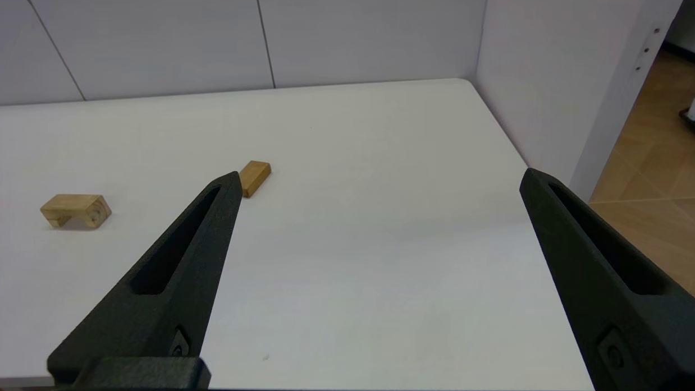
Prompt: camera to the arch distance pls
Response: Approximately 0.396 metres

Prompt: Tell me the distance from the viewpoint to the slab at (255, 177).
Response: Approximately 0.445 metres

